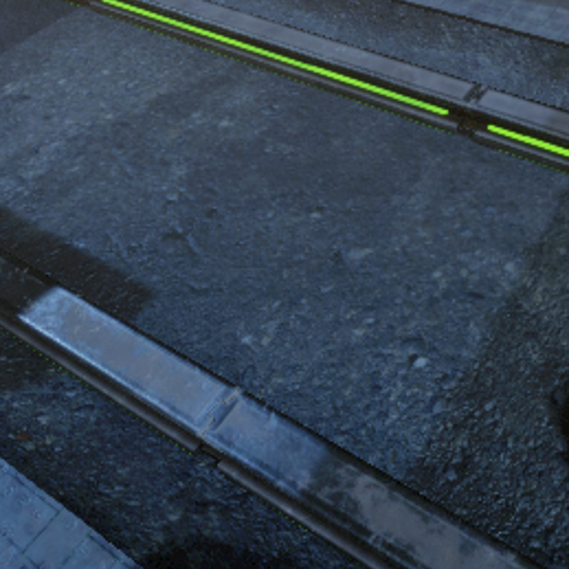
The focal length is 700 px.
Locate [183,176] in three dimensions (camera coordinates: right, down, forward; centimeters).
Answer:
(-169, -192, 1256)

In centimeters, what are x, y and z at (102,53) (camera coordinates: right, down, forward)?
(-388, -501, 1542)

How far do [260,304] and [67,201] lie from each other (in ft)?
13.9

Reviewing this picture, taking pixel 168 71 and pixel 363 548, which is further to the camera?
pixel 168 71

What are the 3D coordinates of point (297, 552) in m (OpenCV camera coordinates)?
(0.23, 2.77, 8.39)

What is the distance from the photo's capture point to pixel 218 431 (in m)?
8.73

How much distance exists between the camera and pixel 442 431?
8.94 metres

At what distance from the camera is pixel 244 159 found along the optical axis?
12580 millimetres

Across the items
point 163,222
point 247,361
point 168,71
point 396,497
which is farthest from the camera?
point 168,71

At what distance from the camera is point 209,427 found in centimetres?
878

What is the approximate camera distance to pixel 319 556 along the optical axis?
8.34 metres

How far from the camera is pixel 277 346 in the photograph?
10132 mm

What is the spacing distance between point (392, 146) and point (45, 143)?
6.43m

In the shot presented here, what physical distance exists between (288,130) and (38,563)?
302 inches

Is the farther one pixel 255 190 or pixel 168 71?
pixel 168 71

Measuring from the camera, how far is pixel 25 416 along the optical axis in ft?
32.1

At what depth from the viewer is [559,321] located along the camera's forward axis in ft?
31.1

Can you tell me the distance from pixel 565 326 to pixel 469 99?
14.2 ft

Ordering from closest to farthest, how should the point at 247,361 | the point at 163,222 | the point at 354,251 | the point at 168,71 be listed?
the point at 247,361 < the point at 354,251 < the point at 163,222 < the point at 168,71

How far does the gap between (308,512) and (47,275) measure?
4.91m

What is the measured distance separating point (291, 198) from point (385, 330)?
305 cm

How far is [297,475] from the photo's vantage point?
8.23 metres

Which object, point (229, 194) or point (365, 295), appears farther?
point (229, 194)
